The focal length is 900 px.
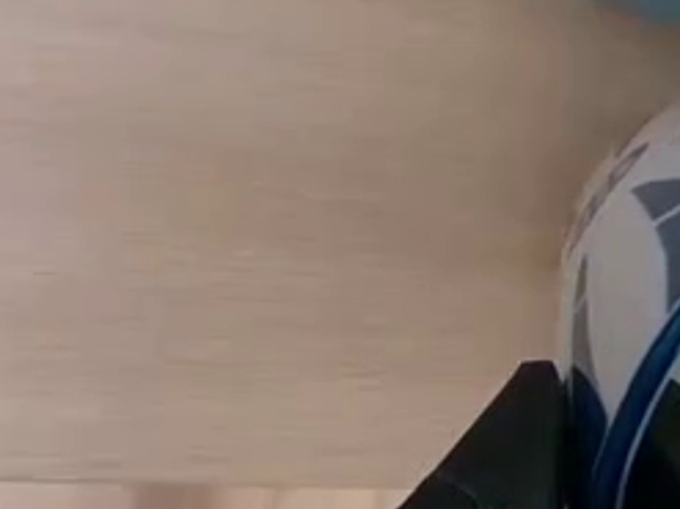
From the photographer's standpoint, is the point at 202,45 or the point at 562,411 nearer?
the point at 562,411

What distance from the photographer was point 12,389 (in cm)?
19.0

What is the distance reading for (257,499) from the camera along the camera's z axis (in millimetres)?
214

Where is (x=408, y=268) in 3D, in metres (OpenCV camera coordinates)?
(0.016, 0.003, 0.199)

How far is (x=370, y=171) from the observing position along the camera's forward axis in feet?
0.65

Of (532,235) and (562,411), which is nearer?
(562,411)

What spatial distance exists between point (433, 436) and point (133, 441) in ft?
0.21

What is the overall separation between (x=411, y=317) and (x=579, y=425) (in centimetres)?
11.1

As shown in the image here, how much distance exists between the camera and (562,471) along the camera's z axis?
0.262 feet

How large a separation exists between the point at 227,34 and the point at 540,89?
2.75 inches

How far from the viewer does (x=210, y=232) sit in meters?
0.19

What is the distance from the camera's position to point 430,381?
200 millimetres

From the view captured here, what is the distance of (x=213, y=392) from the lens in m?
0.19

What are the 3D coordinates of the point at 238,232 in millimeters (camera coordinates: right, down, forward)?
(-20, -5, 194)

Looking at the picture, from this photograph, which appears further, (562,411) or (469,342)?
(469,342)

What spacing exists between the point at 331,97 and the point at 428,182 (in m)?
0.03

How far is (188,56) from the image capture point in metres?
0.19

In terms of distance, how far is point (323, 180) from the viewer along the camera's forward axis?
0.642 feet

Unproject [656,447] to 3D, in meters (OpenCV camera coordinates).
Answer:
(0.029, 0.018, 0.079)

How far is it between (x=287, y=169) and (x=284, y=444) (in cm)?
5.9

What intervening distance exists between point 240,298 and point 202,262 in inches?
0.43
